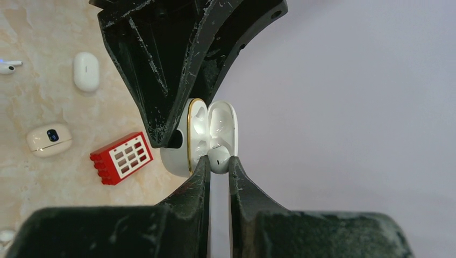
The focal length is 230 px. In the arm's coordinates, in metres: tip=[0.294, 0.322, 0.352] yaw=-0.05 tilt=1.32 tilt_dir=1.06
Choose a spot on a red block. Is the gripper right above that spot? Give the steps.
Red block: pixel (124, 156)
Going straight down, the gripper lands at: (10, 167)
Error right in the picture ≈ 0.147 m
Error up in the picture ≈ 0.024 m
Picture right, in the arm's axes = (cos(yaw), sin(yaw)) = (cos(-0.05), sin(-0.05)) = (0.999, -0.050)
Picture up, in the arm's axes = (-sin(yaw), cos(yaw)) = (0.050, 0.999)
Move = error right × picture right + error up × picture up = 0.147 × (0.999, -0.050) + 0.024 × (0.050, 0.999) = (0.148, 0.017) m
New position = tip + move = (0.294, 0.322) + (0.148, 0.017) = (0.442, 0.339) m
Distance to move = √(0.148² + 0.017²) = 0.149 m
Lined up (within 0.02 m)? 0.149 ≥ 0.02, so no
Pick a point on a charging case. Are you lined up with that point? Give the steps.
Charging case: pixel (208, 123)
Going straight down, the gripper lands at: (10, 167)
Error right in the picture ≈ 0.003 m
Error up in the picture ≈ 0.027 m
Picture right, in the arm's axes = (cos(yaw), sin(yaw)) = (cos(-0.05), sin(-0.05)) = (0.999, -0.050)
Picture up, in the arm's axes = (-sin(yaw), cos(yaw)) = (0.050, 0.999)
Move = error right × picture right + error up × picture up = 0.003 × (0.999, -0.050) + 0.027 × (0.050, 0.999) = (0.004, 0.027) m
New position = tip + move = (0.294, 0.322) + (0.004, 0.027) = (0.298, 0.349) m
Distance to move = √(0.004² + 0.027²) = 0.027 m
Lined up (within 0.02 m)? 0.027 ≥ 0.02, so no
